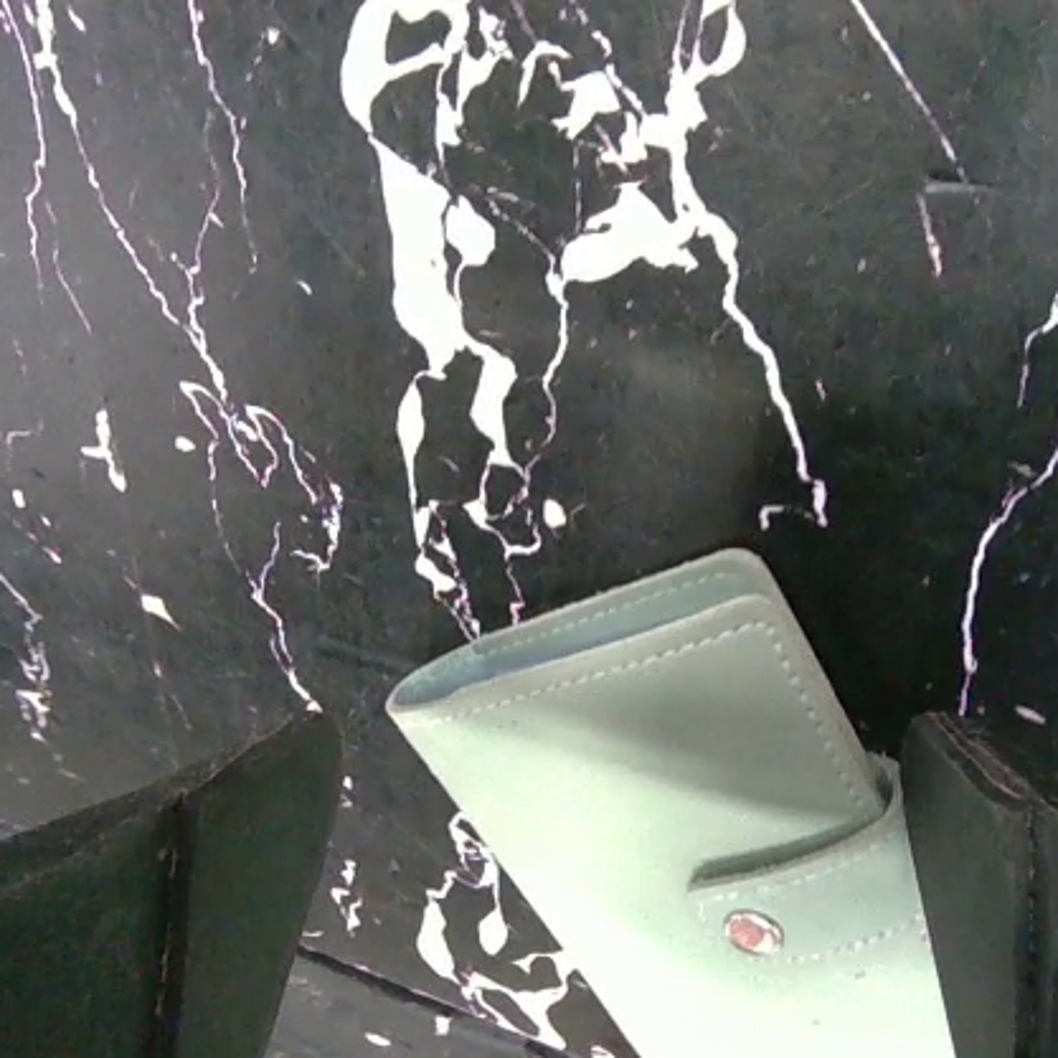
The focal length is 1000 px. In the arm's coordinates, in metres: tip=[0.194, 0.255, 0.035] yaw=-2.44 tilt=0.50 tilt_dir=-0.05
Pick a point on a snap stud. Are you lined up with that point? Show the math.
Snap stud: pixel (754, 932)
Spot straight below the gripper: (624, 724)
Gap right in the image ≈ 0.024 m
Gap up in the image ≈ -0.036 m
Image right, in the arm's axes = (cos(yaw), sin(yaw)) = (cos(-2.44), sin(-2.44)) = (-0.764, -0.645)
Image up, in the arm's axes = (-sin(yaw), cos(yaw)) = (0.645, -0.764)
Move = gap right · image right + gap up · image up = 0.024 · (-0.764, -0.645) + (-0.036) · (0.645, -0.764) = (-0.042, 0.012) m
Goal = tip + move = (0.194, 0.255) + (-0.042, 0.012) = (0.152, 0.267) m
Length of the move = √((-0.042)² + 0.012²) = 0.044 m
Lined up (within 0.02 m)? 0.044 ≥ 0.02, so no
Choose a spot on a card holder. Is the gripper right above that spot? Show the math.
Card holder: pixel (648, 747)
Spot straight below the gripper: (624, 724)
Gap right in the image ≈ 0.004 m
Gap up in the image ≈ -0.005 m
Image right, in the arm's axes = (cos(yaw), sin(yaw)) = (cos(-2.44), sin(-2.44)) = (-0.764, -0.645)
Image up, in the arm's axes = (-sin(yaw), cos(yaw)) = (0.645, -0.764)
Move = gap right · image right + gap up · image up = 0.004 · (-0.764, -0.645) + (-0.005) · (0.645, -0.764) = (-0.006, 0.001) m
Goal = tip + move = (0.194, 0.255) + (-0.006, 0.001) = (0.188, 0.256) m
Length of the move = √((-0.006)² + 0.001²) = 0.006 m
Lined up (within 0.02 m)? 0.006 < 0.02, so yes
